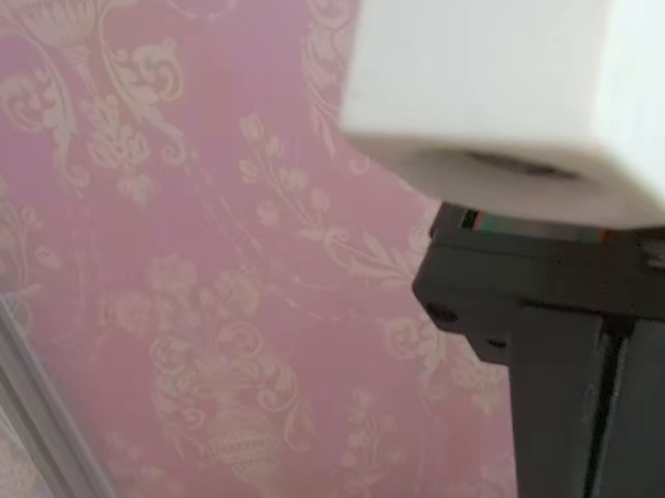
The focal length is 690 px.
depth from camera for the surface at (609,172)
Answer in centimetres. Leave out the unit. 6.3
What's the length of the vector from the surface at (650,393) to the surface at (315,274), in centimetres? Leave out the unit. 63.7
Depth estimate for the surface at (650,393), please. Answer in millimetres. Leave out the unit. 111
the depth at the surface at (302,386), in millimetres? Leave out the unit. 793
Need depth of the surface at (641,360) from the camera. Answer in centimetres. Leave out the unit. 11.3
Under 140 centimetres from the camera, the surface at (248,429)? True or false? true
